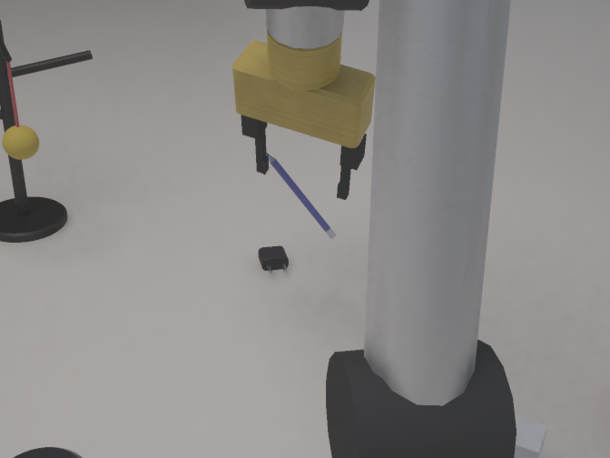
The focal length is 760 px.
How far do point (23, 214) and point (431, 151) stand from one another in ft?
2.624

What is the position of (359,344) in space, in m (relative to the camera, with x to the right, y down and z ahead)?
(0.061, 0.131, 0.857)

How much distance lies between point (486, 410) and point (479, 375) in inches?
0.82

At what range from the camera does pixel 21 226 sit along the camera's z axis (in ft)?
3.371

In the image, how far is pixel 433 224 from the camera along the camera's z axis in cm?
39.9

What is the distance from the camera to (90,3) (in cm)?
215.4

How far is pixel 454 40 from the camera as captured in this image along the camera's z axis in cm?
36.8

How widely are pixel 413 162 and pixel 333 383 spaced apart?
0.166m

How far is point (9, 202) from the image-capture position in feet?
3.561

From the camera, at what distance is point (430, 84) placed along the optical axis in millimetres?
376

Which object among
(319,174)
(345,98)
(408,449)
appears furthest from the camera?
(319,174)

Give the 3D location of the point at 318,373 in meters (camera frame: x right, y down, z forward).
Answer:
(0.014, 0.155, 0.811)

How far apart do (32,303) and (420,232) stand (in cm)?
63.4

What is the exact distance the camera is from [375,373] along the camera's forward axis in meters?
0.446

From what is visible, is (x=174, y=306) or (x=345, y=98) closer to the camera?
(x=345, y=98)

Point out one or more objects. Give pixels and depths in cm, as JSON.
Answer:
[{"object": "ball", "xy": [20, 142], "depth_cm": 87.7}, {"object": "pen", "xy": [300, 196], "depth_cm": 84.5}, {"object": "charger", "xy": [273, 258], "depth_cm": 97.7}]

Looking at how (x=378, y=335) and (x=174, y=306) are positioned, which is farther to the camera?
(x=174, y=306)

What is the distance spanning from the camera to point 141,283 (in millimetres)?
948
